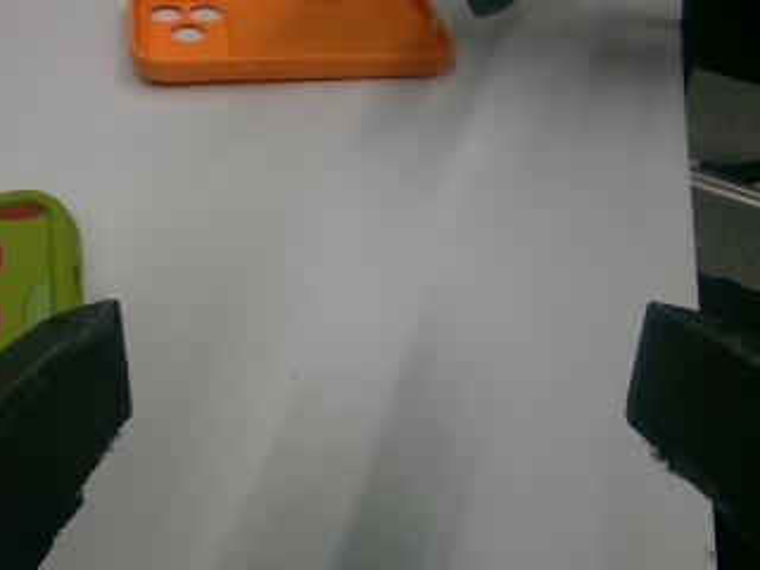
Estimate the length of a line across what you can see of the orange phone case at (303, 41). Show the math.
Real span ≈ 15.4 cm
Endpoints: (131, 41), (452, 41)
Apparent span = 452 - 131 = 321 px
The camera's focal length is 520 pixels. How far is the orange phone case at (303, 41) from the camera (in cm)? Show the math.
Distance from the camera = focal length × real span / apparent span = 520 × 15.4 / 321 = 24.9 cm
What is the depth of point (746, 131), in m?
1.22
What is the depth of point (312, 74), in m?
0.24
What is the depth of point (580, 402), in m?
0.16
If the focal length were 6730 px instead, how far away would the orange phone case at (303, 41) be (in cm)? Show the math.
Distance from the camera = focal length × real span / apparent span = 6730 × 15.4 / 321 = 322.9 cm
